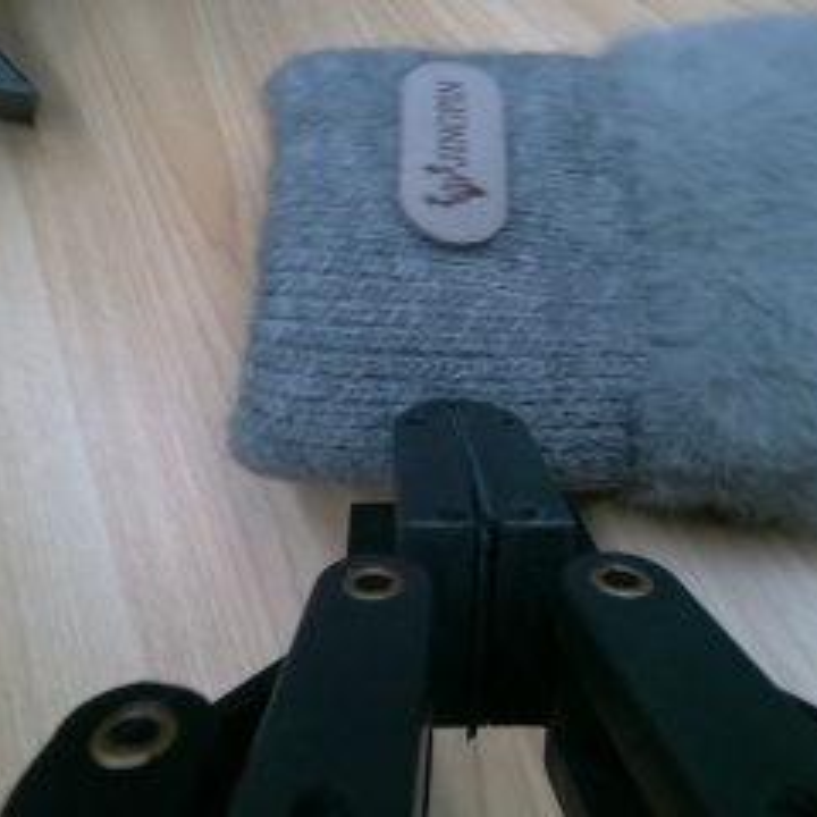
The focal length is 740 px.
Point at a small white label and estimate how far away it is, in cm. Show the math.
Position in the image: (454, 192)
Edge pixels: (403, 153), (505, 153)
Apparent span = 505 - 403 = 102 px
Real span ≈ 1.8 cm
Distance = focal length × real span / apparent span = 740 × 1.8 / 102 = 13.1 cm
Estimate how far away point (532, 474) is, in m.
0.08
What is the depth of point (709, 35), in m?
0.14
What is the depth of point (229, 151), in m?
0.16
